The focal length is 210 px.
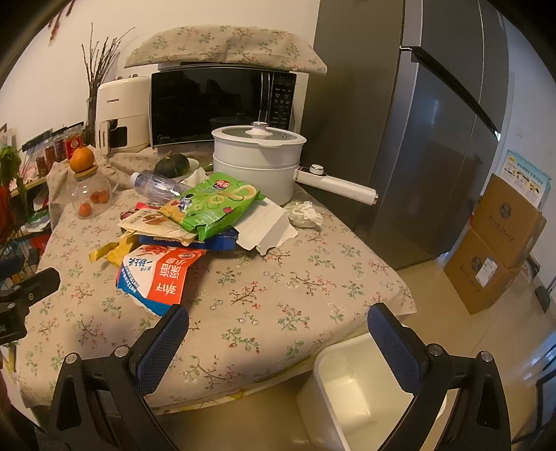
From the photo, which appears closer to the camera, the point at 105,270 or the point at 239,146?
the point at 105,270

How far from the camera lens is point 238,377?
0.772 ft

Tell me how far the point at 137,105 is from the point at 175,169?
0.358 meters

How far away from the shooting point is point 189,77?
42.6cm

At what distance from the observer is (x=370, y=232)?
595 millimetres

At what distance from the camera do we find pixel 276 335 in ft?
0.891

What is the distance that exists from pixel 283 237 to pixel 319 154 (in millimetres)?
514

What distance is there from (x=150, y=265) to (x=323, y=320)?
0.871 ft

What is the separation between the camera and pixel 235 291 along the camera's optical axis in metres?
0.323

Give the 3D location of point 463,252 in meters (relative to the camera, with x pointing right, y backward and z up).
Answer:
(0.923, -0.778, -0.042)

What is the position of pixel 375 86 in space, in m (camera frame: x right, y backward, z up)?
(0.273, -0.440, 0.448)

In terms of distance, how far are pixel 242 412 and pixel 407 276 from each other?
33.40 inches

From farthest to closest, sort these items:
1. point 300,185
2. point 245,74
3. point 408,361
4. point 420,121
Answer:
point 300,185, point 245,74, point 420,121, point 408,361

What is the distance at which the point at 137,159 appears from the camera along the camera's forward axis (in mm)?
554

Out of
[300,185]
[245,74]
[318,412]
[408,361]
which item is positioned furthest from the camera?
[300,185]

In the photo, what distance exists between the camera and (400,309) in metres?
0.379

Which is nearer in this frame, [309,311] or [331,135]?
[309,311]

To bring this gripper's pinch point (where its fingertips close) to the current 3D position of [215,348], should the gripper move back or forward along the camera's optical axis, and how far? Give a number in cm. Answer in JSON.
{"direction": "forward", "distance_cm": 11.4}

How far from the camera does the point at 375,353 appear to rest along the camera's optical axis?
0.411m

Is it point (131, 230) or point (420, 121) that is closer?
point (131, 230)

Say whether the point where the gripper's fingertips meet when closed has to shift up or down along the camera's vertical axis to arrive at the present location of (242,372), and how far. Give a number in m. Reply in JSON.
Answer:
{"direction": "down", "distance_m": 0.127}

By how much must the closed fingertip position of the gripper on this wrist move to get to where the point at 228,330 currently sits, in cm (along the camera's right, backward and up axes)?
(-7.0, -13.8, -8.0)

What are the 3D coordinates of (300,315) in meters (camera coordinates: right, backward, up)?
(0.031, -0.301, -0.105)

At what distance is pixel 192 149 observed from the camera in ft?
1.978

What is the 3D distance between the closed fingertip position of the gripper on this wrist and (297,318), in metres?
0.183

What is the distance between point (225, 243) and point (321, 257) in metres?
0.185

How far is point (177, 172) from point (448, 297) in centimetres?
118.4
